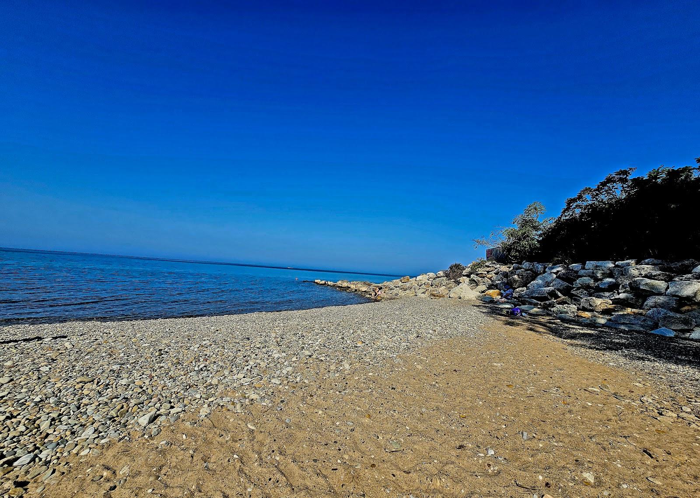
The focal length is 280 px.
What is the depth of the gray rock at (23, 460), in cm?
405.9
